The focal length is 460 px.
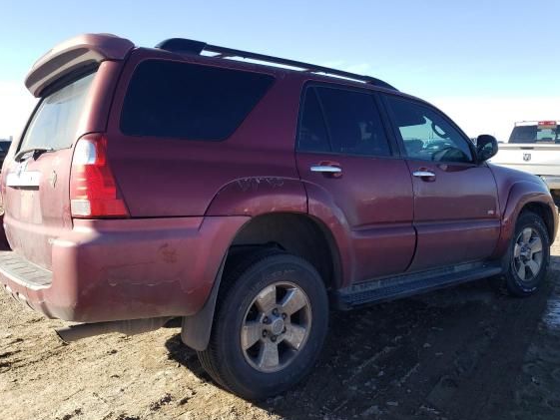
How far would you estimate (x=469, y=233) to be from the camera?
410 centimetres

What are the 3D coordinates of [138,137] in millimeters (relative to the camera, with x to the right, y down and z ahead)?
(-724, -373, 2371)

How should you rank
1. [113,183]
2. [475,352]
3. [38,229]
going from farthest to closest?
1. [475,352]
2. [38,229]
3. [113,183]

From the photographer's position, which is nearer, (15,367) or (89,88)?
(89,88)

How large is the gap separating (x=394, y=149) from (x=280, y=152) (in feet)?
3.89

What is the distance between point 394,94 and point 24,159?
9.31 feet

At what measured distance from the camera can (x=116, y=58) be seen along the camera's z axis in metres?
2.44

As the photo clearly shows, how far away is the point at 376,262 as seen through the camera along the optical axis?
11.1ft

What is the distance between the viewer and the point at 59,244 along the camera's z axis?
2.25 m

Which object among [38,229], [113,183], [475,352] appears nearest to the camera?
[113,183]

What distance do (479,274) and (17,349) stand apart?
3819 mm

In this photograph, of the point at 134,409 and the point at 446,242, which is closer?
the point at 134,409

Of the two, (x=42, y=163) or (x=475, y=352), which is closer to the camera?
(x=42, y=163)

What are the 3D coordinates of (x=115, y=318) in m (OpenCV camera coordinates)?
(-0.83, 0.55, 2.35)

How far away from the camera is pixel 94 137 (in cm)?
229

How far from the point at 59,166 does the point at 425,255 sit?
2751mm

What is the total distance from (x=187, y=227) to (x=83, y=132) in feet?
2.29

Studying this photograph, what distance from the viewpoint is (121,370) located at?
10.2 ft

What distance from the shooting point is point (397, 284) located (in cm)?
362

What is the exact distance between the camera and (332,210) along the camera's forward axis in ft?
9.90

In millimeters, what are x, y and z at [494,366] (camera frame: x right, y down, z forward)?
(1481, 1081, 3192)

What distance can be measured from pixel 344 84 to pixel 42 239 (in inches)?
91.2

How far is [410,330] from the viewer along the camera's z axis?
382 cm
